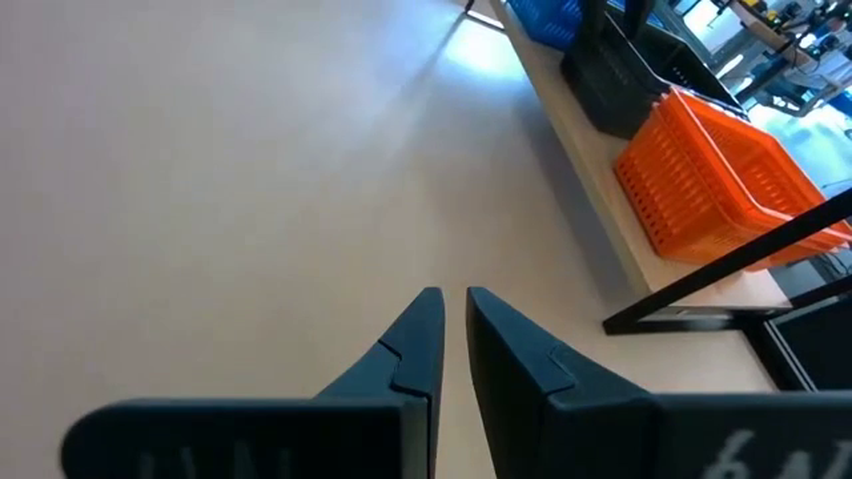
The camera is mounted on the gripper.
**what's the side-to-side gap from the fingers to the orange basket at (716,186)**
Right: 0.165 m

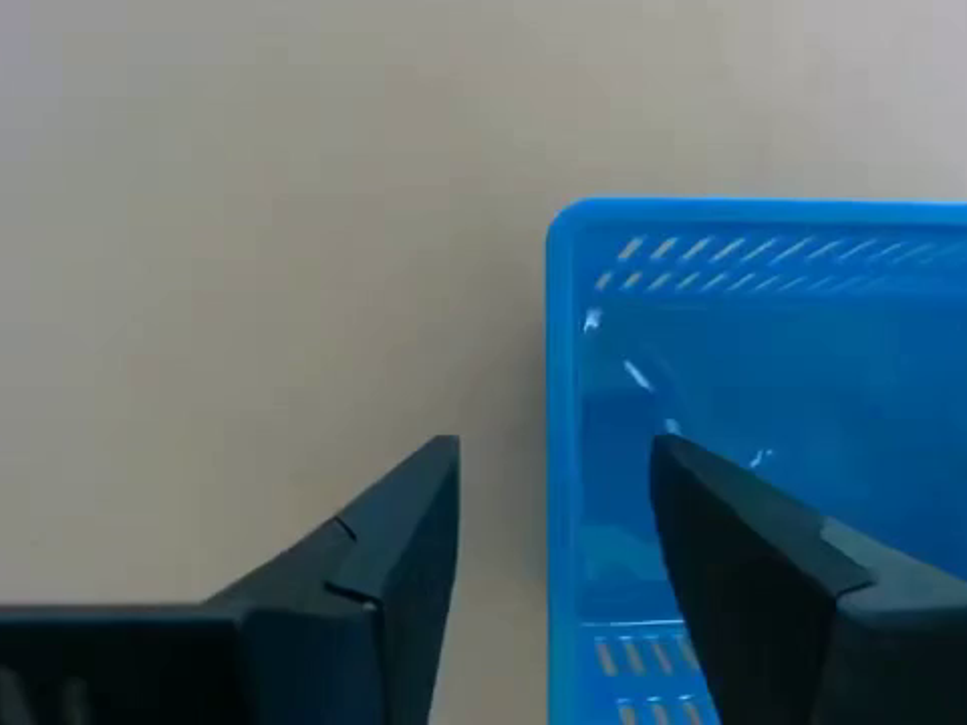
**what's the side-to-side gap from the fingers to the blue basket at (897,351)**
Right: 0.093 m

